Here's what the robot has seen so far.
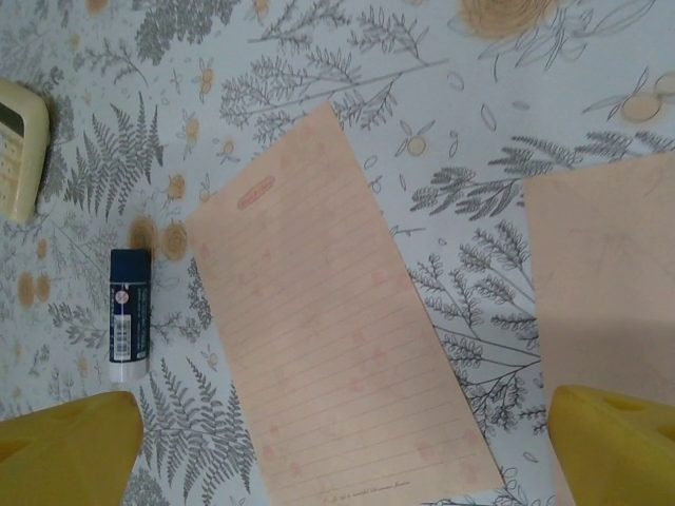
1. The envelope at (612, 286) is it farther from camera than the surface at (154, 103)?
no
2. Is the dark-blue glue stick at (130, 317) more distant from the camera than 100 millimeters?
yes
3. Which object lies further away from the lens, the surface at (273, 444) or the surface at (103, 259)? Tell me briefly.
The surface at (103, 259), I'd say.
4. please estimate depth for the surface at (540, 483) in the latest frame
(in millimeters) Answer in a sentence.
That's 168 millimeters.
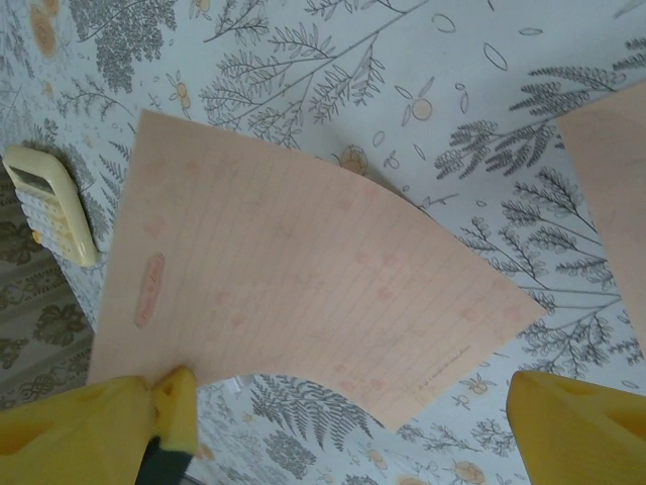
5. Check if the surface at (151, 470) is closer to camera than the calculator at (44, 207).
yes
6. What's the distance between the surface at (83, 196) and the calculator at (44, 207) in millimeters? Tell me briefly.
Approximately 50 millimeters.
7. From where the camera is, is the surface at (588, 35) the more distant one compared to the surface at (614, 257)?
no
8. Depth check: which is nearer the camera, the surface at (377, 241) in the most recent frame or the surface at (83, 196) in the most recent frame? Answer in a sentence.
The surface at (377, 241) in the most recent frame is closer.
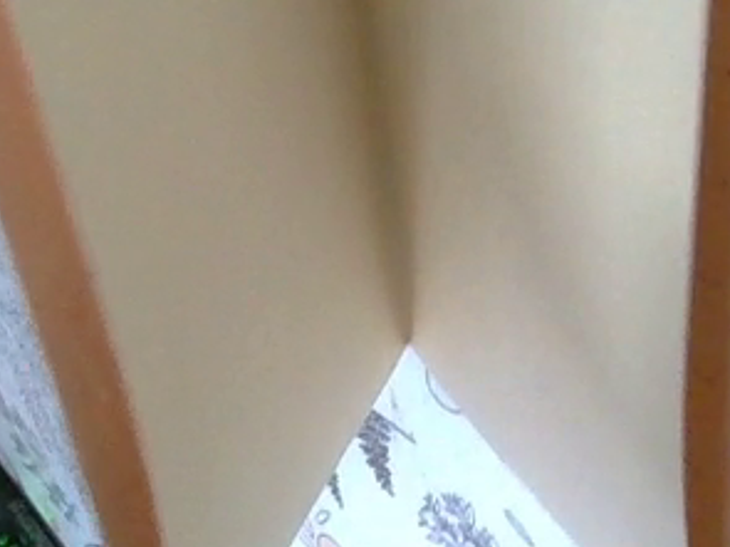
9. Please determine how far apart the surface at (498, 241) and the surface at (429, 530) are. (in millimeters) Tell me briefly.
Around 81 millimeters.
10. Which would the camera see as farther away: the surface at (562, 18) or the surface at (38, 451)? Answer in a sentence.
The farther one is the surface at (38, 451).
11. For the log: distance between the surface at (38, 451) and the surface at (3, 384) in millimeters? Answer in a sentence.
That's roughly 31 millimeters.
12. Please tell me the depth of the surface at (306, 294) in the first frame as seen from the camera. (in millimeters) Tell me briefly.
Approximately 234 millimeters.
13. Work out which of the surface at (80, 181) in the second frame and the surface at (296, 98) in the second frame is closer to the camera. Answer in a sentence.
The surface at (296, 98) in the second frame sits closer.
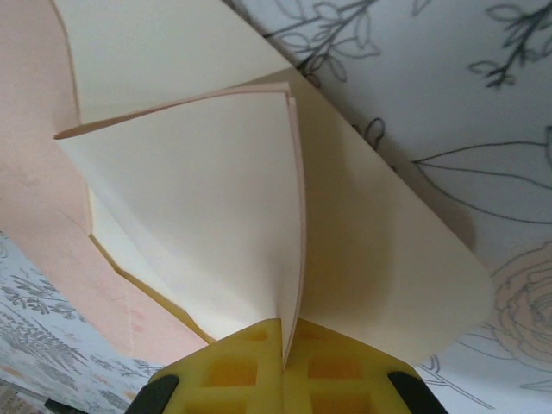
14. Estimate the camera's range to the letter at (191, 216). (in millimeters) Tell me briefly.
84 millimeters or so.
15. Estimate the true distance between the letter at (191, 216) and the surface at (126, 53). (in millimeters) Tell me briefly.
approx 39 millimeters
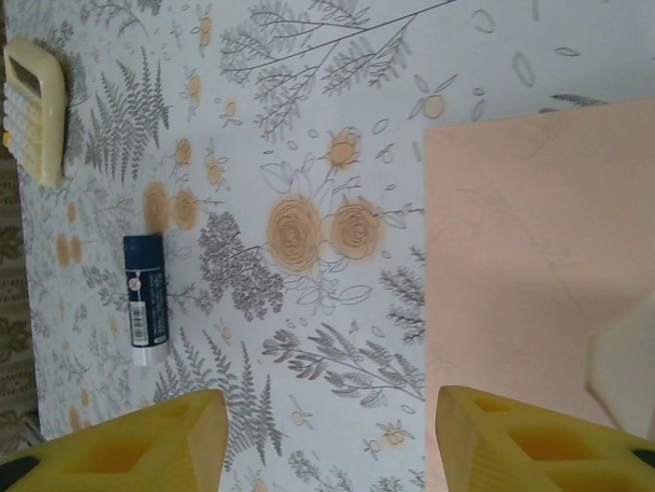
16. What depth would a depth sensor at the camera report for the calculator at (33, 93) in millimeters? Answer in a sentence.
That's 416 millimeters.
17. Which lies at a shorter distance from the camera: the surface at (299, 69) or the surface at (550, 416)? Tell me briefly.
the surface at (550, 416)
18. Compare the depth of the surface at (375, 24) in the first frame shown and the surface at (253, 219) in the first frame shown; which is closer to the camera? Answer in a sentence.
The surface at (375, 24) in the first frame shown is nearer the lens.
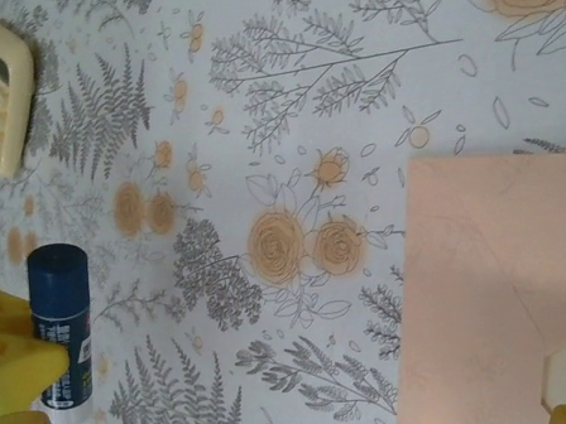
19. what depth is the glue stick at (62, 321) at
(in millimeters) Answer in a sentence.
I'd say 218 millimeters.
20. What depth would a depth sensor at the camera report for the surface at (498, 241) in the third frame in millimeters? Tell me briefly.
Looks like 91 millimeters.
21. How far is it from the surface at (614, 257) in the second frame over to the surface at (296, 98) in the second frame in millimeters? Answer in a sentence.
It comes to 163 millimeters.
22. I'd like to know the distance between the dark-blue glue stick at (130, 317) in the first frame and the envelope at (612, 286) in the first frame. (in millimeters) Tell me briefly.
Estimated: 295 millimeters.
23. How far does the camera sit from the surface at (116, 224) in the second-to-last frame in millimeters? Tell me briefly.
365 millimeters, roughly.
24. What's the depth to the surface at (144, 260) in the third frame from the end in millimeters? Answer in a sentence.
I'd estimate 110 millimeters.
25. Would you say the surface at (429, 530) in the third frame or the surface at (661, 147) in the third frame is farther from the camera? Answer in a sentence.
The surface at (429, 530) in the third frame, it's more distant.
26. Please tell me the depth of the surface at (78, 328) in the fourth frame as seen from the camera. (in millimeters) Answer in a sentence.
That's 194 millimeters.
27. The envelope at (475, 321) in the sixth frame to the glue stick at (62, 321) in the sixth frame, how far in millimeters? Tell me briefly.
Roughly 177 millimeters in a straight line.
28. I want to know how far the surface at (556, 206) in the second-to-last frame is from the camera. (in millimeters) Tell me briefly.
143 millimeters, roughly.
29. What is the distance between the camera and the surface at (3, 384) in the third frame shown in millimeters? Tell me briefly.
Estimated at 382 millimeters.
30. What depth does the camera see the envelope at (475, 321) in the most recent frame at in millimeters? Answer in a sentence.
Its depth is about 194 millimeters.
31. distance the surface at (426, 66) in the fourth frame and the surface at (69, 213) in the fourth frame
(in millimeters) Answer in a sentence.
The distance is about 111 millimeters.
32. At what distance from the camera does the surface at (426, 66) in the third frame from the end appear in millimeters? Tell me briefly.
Around 45 millimeters.
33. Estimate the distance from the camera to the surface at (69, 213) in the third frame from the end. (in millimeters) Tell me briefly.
109 millimeters from the camera.
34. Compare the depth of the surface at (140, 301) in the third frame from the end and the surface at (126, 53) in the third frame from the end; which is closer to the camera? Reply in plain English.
The surface at (126, 53) in the third frame from the end, by the look of it.
